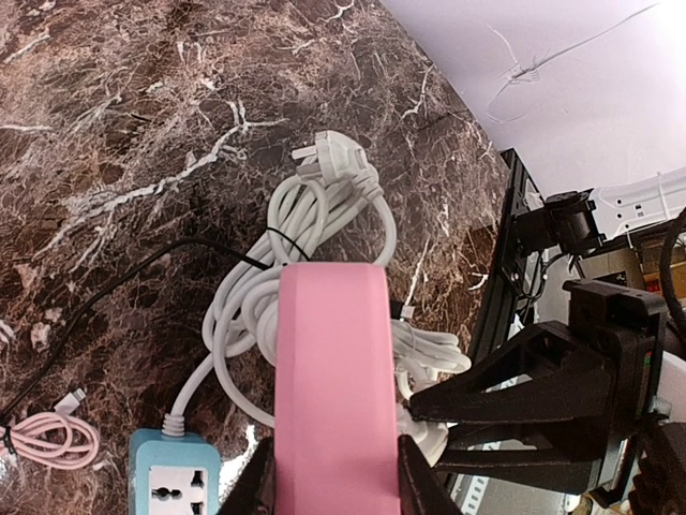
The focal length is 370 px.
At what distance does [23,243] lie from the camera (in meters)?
0.163

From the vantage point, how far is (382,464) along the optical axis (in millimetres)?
77

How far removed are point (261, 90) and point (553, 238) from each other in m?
0.439

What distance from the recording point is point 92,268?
18.8 cm

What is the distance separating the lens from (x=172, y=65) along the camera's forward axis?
249 millimetres

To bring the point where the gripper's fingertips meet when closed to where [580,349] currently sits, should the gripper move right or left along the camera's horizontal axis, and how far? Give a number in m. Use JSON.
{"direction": "right", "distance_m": 0.094}

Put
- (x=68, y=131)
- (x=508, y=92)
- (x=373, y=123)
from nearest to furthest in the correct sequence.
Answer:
(x=68, y=131)
(x=373, y=123)
(x=508, y=92)

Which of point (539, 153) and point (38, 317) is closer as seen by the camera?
point (38, 317)

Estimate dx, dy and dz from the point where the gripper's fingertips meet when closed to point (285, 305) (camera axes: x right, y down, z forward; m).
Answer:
(-0.015, -0.042, 0.005)

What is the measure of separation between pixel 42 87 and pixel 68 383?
197mm

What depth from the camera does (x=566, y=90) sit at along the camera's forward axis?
0.520 m

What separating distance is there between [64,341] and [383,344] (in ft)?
0.609

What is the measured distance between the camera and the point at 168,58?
0.248m

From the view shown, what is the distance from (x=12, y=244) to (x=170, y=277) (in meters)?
0.106

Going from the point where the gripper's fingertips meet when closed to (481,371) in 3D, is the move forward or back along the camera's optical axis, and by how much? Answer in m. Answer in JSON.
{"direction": "forward", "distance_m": 0.054}

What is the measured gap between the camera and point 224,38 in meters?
0.286

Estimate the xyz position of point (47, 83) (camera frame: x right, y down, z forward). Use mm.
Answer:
(-201, -123, 183)

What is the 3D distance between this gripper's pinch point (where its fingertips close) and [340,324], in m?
0.037

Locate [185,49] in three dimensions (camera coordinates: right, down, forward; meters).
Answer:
(-0.124, -0.176, 0.258)

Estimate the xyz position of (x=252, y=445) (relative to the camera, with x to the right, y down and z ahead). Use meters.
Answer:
(-0.055, 0.126, 0.223)

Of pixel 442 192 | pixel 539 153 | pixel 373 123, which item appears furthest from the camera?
pixel 539 153

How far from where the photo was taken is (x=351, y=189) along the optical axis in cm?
22.7

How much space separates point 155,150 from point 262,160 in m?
0.086

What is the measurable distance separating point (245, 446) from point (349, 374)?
176 millimetres

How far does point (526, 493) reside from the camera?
42.4cm

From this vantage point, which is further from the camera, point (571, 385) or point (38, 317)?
point (38, 317)

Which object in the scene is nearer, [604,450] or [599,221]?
[604,450]
